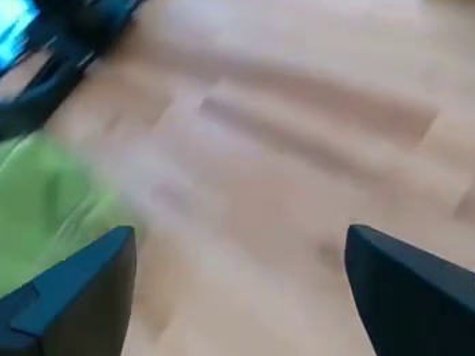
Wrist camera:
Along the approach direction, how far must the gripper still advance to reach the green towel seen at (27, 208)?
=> 28.0 cm
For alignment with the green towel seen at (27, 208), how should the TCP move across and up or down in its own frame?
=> left: 17.9 cm and down: 12.5 cm
